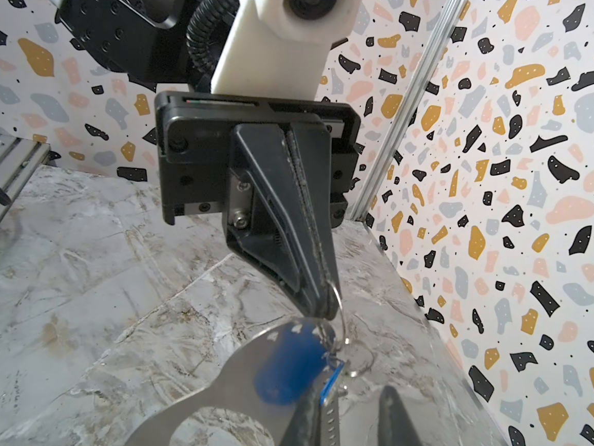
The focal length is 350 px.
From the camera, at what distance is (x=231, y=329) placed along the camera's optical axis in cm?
53.3

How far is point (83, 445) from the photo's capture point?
37.4cm

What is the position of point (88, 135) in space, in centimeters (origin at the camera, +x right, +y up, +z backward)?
(-41.1, 16.7, -76.1)

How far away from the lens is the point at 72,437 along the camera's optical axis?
37.6cm

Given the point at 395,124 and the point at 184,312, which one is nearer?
the point at 184,312

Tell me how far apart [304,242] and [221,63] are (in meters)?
0.084

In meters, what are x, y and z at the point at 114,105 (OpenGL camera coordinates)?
(-0.353, 0.220, -0.739)

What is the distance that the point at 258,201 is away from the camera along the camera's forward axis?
0.165 m

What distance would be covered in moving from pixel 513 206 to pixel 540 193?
0.054 m

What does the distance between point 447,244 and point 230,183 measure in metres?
0.664

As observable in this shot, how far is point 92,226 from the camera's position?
613mm

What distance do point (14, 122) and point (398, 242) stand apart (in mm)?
827

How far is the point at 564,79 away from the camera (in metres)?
0.524

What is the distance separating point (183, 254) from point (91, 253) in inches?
4.98

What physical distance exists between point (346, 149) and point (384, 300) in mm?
572

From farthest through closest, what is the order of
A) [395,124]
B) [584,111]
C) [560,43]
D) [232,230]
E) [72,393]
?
[395,124]
[560,43]
[584,111]
[72,393]
[232,230]

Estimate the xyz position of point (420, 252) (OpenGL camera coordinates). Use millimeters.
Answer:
(295, -65, -789)

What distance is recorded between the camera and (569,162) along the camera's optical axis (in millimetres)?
505

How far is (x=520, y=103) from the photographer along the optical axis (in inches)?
23.40

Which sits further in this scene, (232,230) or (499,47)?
(499,47)

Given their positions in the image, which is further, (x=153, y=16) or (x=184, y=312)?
(x=184, y=312)

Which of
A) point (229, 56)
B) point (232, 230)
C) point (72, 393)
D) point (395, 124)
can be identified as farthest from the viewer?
point (395, 124)

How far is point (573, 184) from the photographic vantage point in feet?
1.627
